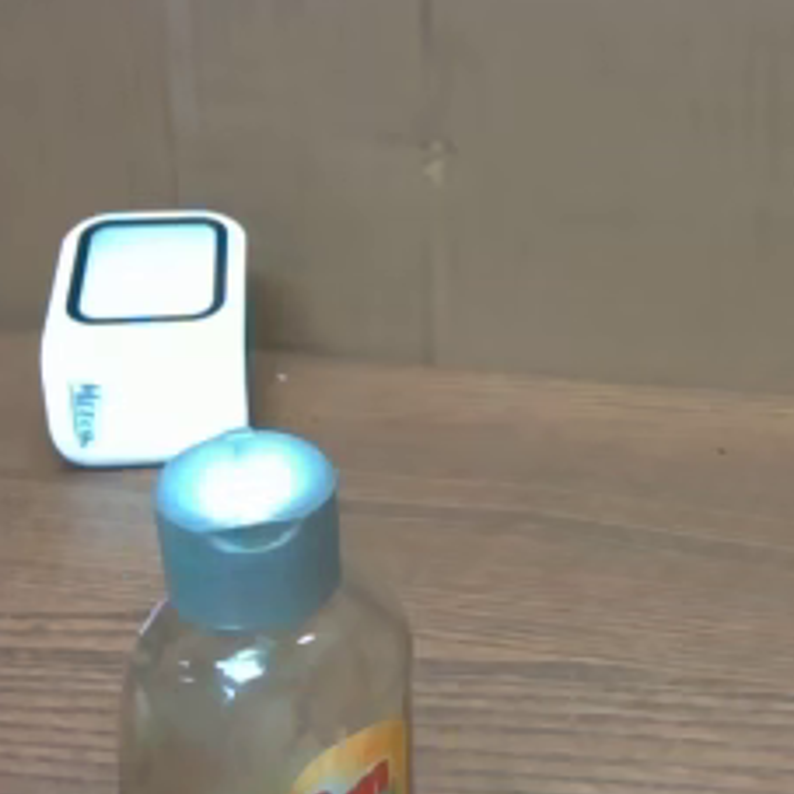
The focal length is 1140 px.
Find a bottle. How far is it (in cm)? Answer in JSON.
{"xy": [264, 708], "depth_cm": 19.7}
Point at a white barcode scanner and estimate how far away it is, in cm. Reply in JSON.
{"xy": [145, 393], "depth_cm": 51.4}
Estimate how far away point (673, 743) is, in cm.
37.3
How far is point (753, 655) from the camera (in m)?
0.417
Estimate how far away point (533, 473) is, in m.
0.539
